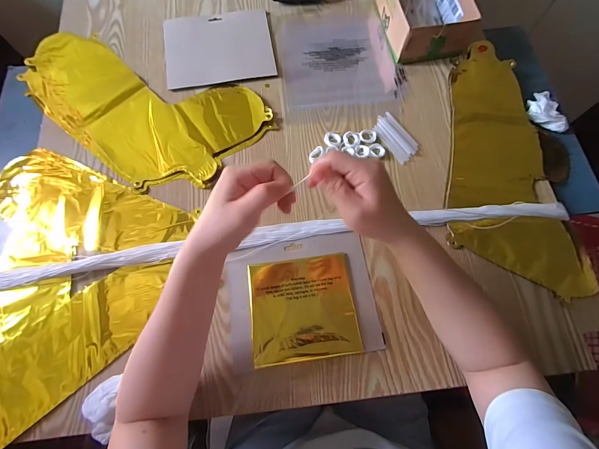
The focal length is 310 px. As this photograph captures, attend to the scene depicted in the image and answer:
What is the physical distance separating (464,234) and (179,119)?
19.37 inches

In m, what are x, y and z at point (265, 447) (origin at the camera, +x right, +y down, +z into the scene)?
(-0.054, 0.350, 0.481)

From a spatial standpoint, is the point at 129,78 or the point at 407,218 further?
the point at 129,78

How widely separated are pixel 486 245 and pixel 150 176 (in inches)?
20.46

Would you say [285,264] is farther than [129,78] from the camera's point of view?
No

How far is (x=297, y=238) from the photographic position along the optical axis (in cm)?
44.7

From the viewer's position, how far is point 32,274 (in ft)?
1.36

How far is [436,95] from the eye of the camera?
1.754 ft

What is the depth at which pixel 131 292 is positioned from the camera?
0.43 metres

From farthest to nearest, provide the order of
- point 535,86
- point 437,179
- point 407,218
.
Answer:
1. point 535,86
2. point 437,179
3. point 407,218

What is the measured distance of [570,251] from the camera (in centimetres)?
44.2

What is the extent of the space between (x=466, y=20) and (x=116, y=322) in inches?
28.40

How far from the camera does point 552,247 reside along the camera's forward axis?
0.44 m

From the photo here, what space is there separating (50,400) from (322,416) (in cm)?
38.0

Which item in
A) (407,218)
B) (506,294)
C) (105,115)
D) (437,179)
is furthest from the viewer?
(105,115)

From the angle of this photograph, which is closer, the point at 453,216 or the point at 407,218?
the point at 407,218

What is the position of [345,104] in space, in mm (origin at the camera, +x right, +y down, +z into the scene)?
(79, -207, 526)

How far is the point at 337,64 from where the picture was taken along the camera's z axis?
0.56 meters

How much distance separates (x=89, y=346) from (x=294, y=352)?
269 mm

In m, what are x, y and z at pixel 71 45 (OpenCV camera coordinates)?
(-0.424, -0.334, 0.573)

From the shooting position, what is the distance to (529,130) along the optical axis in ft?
1.67

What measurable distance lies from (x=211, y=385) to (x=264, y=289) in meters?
0.13

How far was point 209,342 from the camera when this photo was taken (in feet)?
1.32
